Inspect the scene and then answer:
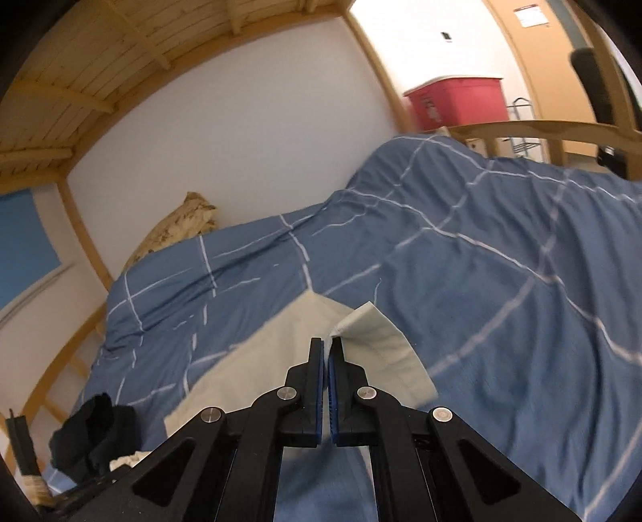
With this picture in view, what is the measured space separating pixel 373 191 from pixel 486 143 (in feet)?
1.611

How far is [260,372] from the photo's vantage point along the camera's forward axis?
38.4 centimetres

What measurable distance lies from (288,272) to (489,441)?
0.529 m

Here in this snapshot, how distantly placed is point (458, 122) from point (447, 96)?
12.7cm

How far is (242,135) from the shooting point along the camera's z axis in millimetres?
1002

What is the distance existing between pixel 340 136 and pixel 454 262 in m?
0.965

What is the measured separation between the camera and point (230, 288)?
698mm

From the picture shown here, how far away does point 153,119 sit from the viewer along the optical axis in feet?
2.814

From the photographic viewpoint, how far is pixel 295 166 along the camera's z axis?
43.31 inches

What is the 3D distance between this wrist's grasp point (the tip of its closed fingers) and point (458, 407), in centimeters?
19.3

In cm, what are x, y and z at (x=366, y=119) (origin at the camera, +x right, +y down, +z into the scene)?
(21.4, -80.5, 107.4)

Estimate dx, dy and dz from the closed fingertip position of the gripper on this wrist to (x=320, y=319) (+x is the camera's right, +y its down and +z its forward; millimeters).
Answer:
(-8, 40, 315)

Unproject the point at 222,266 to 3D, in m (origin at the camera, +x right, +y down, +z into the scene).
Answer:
(-0.355, -0.037, 0.812)

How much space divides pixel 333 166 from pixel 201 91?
811mm

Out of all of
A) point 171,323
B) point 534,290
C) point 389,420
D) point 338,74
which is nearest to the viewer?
point 389,420

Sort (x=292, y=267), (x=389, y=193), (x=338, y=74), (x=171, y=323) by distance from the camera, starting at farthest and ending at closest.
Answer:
(x=338, y=74) > (x=389, y=193) > (x=171, y=323) > (x=292, y=267)

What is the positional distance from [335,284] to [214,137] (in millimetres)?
995

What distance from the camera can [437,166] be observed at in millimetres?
683

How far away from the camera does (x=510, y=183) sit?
48.6 centimetres

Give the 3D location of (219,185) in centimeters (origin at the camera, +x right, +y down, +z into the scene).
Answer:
(-50.6, -44.0, 106.3)

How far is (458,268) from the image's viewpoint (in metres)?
0.391

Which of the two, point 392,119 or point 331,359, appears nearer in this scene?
point 331,359

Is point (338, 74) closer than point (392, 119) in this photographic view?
Yes

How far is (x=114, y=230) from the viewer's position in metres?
1.005

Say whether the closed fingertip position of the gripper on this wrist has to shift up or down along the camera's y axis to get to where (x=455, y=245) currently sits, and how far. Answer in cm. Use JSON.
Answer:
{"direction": "up", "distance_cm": 9.8}

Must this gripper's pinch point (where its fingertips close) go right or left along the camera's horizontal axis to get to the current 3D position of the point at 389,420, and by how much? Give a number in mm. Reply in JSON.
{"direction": "right", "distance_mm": 19}
